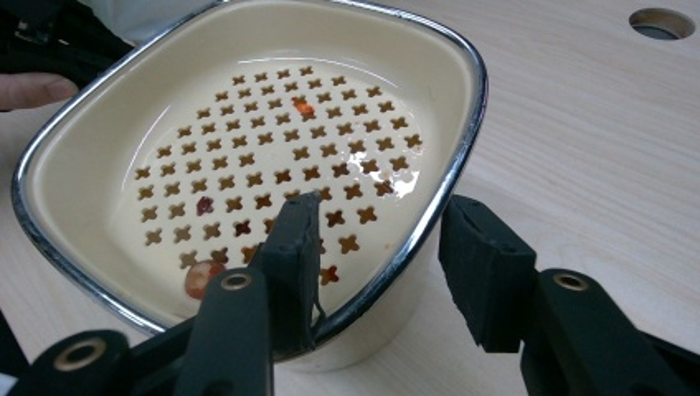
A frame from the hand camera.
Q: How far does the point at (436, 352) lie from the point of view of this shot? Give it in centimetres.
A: 19.4
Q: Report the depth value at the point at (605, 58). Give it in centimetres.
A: 30.3
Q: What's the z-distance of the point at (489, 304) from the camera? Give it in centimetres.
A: 7.4
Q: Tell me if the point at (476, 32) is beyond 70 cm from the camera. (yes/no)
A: No
